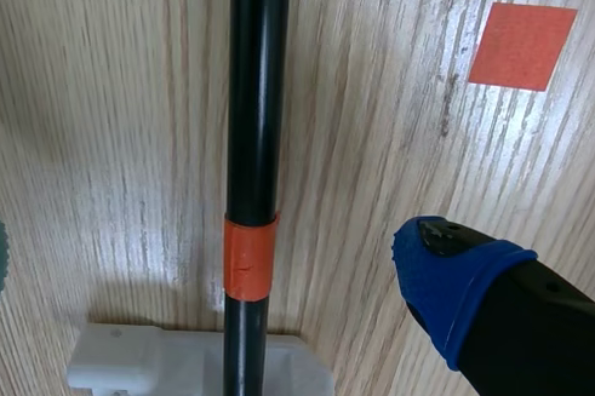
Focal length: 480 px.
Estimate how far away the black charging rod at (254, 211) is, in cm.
10.6
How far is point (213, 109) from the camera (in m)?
0.121
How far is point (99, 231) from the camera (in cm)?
14.3
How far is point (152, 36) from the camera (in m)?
0.112
